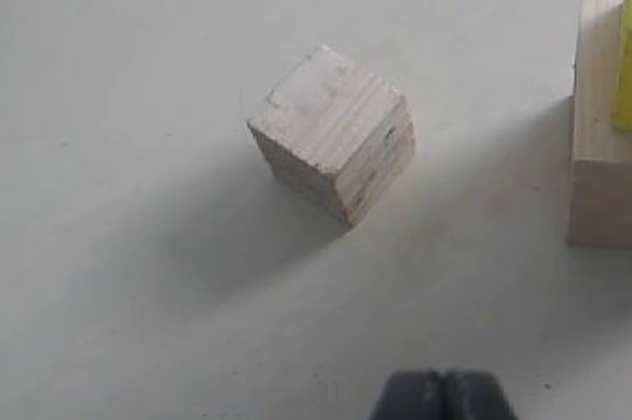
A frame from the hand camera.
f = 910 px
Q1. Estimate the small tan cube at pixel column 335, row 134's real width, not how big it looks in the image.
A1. Around 0.065 m

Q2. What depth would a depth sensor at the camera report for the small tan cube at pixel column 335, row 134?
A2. Around 0.382 m

